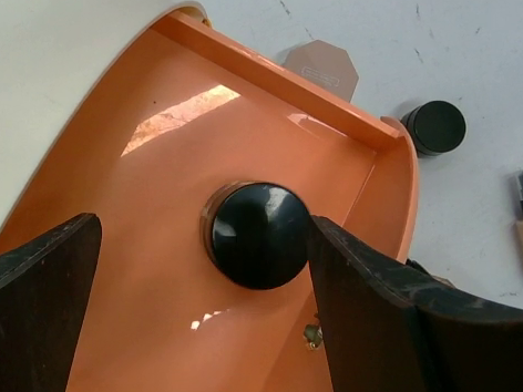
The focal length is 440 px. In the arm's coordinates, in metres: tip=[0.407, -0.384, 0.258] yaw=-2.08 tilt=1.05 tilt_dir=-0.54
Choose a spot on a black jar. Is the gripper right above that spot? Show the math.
Black jar: pixel (259, 235)
Spot straight below the gripper: (199, 231)
Error right in the image ≈ 0.025 m
Error up in the image ≈ -0.002 m
Image right, in the arm's axes = (cos(yaw), sin(yaw)) = (cos(-2.08), sin(-2.08)) = (-0.487, -0.873)
Image up, in the arm's axes = (-sin(yaw), cos(yaw)) = (0.873, -0.487)
Move = error right * image right + error up * image up = 0.025 * (-0.487, -0.873) + (-0.002) * (0.873, -0.487) = (-0.014, -0.021) m
New position = tip + move = (0.407, -0.384) + (-0.014, -0.021) = (0.393, -0.405) m
Distance to move = sqrt((-0.014)^2 + (-0.021)^2) = 0.025 m
Lined up (within 0.02 m)? 0.025 >= 0.02, so no
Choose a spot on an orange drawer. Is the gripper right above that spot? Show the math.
Orange drawer: pixel (149, 184)
Spot straight below the gripper: (199, 231)
Error right in the image ≈ -0.024 m
Error up in the image ≈ 0.023 m
Image right, in the arm's axes = (cos(yaw), sin(yaw)) = (cos(-2.08), sin(-2.08)) = (-0.487, -0.873)
Image up, in the arm's axes = (-sin(yaw), cos(yaw)) = (0.873, -0.487)
Move = error right * image right + error up * image up = -0.024 * (-0.487, -0.873) + 0.023 * (0.873, -0.487) = (0.032, 0.010) m
New position = tip + move = (0.407, -0.384) + (0.032, 0.010) = (0.439, -0.374) m
Distance to move = sqrt(0.032^2 + 0.010^2) = 0.034 m
Lined up (within 0.02 m)? 0.034 >= 0.02, so no
